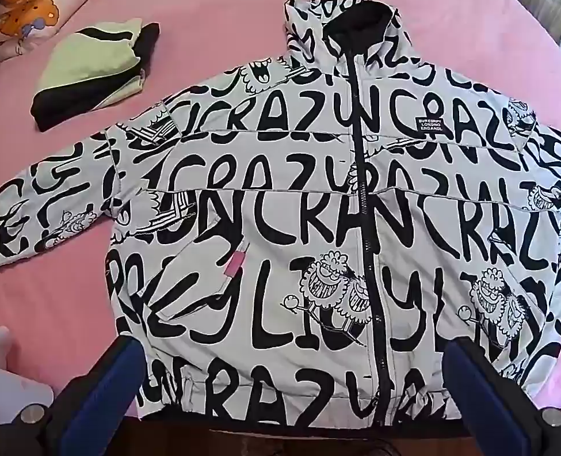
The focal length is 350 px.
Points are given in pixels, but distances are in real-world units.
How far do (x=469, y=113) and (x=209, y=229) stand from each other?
1.474ft

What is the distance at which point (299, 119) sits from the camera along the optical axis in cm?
51.7

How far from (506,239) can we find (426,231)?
0.118m

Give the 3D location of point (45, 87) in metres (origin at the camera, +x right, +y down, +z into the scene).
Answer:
(-0.501, -0.301, 0.587)

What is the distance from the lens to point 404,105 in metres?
0.517

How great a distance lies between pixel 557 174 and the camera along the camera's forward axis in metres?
0.439

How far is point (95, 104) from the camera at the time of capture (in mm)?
602

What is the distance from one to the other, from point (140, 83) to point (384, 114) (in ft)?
1.513

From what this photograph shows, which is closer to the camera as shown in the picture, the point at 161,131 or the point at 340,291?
the point at 340,291

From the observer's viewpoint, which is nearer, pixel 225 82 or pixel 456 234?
pixel 456 234

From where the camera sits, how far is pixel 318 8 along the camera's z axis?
2.218 ft

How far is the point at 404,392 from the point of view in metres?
0.327

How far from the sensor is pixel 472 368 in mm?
85

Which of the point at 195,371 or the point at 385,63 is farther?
the point at 385,63

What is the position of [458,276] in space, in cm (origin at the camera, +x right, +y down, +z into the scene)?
(20.5, 5.5, 36.9)

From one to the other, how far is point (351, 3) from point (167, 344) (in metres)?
0.746

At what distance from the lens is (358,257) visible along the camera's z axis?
0.414 metres

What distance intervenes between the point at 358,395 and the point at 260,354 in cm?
11.3

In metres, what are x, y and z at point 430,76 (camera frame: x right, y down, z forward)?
(0.261, -0.267, 0.541)

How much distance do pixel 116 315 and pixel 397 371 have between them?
1.059 ft

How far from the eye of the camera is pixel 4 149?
1.931ft
